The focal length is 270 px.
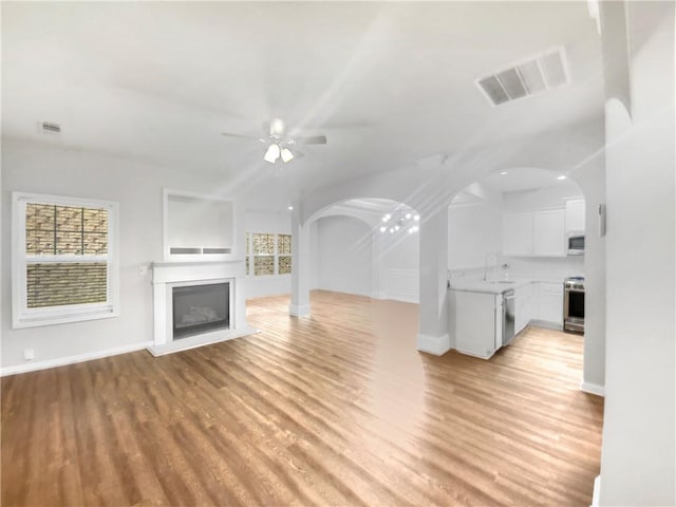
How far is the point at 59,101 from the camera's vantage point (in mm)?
2430

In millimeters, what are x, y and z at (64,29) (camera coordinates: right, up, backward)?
(-1646, 1353, -1641)

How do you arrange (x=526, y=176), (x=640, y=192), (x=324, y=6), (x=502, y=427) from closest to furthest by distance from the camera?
(x=640, y=192) → (x=324, y=6) → (x=502, y=427) → (x=526, y=176)

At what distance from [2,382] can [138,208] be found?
2477mm

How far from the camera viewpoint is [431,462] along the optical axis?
1.87 metres

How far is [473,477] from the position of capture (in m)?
1.73

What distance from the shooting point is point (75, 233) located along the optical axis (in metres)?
3.65

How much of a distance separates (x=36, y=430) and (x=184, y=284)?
2416 mm

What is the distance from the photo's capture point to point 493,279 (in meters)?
5.70

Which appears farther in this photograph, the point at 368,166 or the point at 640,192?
the point at 368,166

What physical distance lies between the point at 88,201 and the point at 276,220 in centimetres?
565

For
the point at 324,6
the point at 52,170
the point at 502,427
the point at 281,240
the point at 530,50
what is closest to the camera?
the point at 324,6

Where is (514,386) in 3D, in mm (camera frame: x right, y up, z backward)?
(1894, -1419, -2914)

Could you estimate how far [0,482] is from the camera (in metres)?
1.70

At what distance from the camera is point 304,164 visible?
4148 millimetres

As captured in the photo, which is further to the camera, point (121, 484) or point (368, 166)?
point (368, 166)

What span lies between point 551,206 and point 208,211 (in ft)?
21.0

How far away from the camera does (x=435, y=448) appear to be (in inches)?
78.6

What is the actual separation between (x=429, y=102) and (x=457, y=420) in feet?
9.12

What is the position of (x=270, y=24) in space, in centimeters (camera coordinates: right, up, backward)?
(-39, 134, -160)

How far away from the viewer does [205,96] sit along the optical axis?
7.64 feet

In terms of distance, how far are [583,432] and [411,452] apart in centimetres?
145
